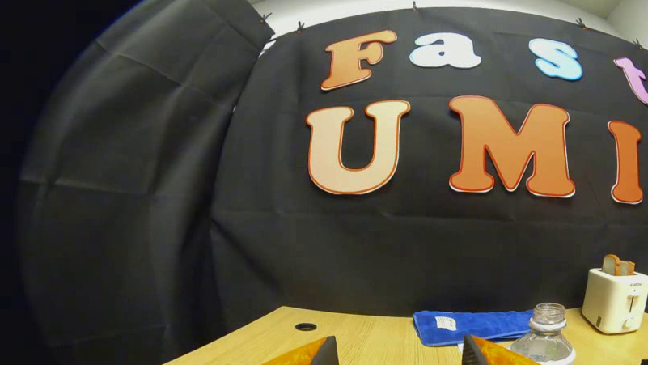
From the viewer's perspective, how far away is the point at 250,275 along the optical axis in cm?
72.9

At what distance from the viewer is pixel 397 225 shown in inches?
23.85

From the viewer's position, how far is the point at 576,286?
38.0 centimetres

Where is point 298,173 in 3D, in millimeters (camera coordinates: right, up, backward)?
(-75, 30, -739)

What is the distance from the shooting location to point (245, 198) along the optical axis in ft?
2.566

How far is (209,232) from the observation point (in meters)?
0.784

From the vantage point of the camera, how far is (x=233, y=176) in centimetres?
81.7

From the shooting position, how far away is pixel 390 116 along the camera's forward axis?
0.659 metres

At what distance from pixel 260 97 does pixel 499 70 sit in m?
0.775

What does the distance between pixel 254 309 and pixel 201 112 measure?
733mm

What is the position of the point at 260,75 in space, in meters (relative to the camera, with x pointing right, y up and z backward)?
(-0.274, 0.472, -0.914)

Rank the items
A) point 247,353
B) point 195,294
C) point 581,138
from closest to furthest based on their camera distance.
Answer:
1. point 247,353
2. point 581,138
3. point 195,294

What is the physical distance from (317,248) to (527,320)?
56.8 cm

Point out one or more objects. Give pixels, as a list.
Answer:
- water bottle (545, 337)

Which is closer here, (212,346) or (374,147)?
(212,346)

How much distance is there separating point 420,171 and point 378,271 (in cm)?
30.5

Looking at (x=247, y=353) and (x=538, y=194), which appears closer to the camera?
(x=247, y=353)

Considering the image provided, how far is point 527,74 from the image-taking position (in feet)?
1.765
